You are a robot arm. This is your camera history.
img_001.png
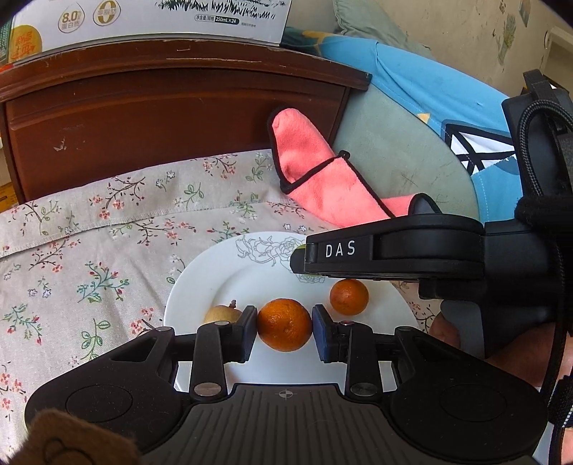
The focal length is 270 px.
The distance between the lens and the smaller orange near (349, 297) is 20 cm.
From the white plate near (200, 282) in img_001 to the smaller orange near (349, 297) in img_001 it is 11 cm.
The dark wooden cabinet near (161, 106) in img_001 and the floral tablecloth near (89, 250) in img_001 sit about 16 cm from each other.
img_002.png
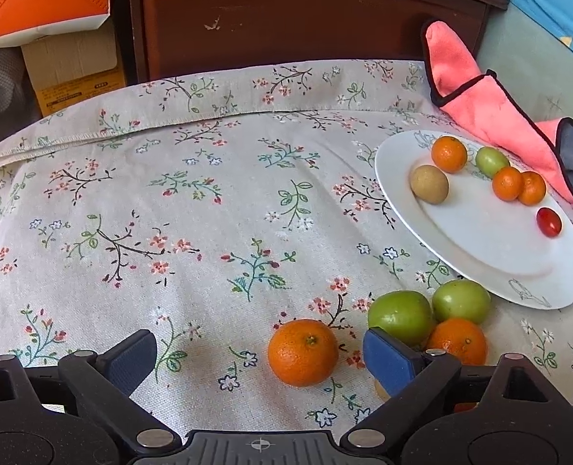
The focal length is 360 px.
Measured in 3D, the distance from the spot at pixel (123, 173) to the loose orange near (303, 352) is 19 cm.
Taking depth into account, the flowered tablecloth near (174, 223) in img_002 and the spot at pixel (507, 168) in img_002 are 27 cm apart.
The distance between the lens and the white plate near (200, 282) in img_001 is 19 cm.
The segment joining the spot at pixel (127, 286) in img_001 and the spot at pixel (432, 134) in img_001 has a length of 37 cm.
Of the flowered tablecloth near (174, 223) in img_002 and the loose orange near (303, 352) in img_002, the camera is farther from the flowered tablecloth.
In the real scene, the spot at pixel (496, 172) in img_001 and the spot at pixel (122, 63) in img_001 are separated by 39 cm, point to point.
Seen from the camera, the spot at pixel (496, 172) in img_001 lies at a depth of 22 cm.
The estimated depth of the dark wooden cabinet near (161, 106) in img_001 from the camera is 22 cm.
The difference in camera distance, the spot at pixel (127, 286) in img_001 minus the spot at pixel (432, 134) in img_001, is -9 cm.
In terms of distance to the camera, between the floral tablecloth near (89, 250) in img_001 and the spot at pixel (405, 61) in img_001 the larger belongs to the spot at pixel (405, 61) in img_001.
